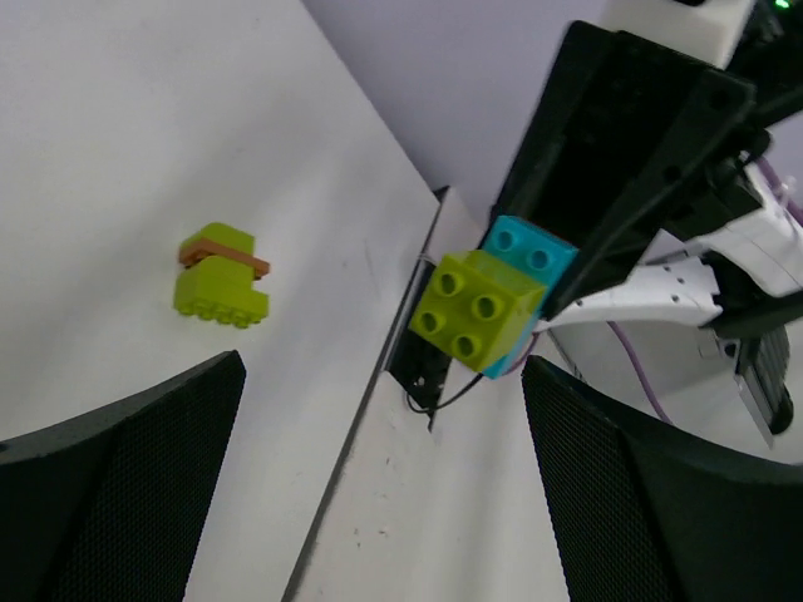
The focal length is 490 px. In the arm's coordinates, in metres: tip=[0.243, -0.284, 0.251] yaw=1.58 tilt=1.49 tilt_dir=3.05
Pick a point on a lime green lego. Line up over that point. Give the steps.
Lime green lego: at (478, 304)
Where the gripper would land: (72, 471)
Gap right in the image ≈ 0.025 m
Gap up in the image ≈ 0.024 m
Image right, in the arm's axes = (cos(yaw), sin(yaw)) = (cos(1.58), sin(1.58)) = (-0.009, 1.000)
Image up, in the arm's axes = (-sin(yaw), cos(yaw)) = (-1.000, -0.009)
Move = gap right × image right + gap up × image up = 0.025 × (-0.009, 1.000) + 0.024 × (-1.000, -0.009) = (-0.024, 0.025) m
Goal = tip + move = (0.243, -0.284) + (-0.024, 0.025) = (0.219, -0.259) m
Length of the move = √((-0.024)² + 0.025²) = 0.035 m
Already lined up (within 0.02 m)? 0.035 ≥ 0.02, so no
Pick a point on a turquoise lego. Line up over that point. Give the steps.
Turquoise lego: at (520, 243)
Where the gripper would land: (72, 471)
Gap right in the image ≈ 0.047 m
Gap up in the image ≈ 0.060 m
Image right, in the arm's axes = (cos(yaw), sin(yaw)) = (cos(1.58), sin(1.58)) = (-0.009, 1.000)
Image up, in the arm's axes = (-sin(yaw), cos(yaw)) = (-1.000, -0.009)
Move = gap right × image right + gap up × image up = 0.047 × (-0.009, 1.000) + 0.060 × (-1.000, -0.009) = (-0.060, 0.046) m
Goal = tip + move = (0.243, -0.284) + (-0.060, 0.046) = (0.183, -0.238) m
Length of the move = √((-0.060)² + 0.046²) = 0.076 m
Already lined up (within 0.02 m)? 0.076 ≥ 0.02, so no
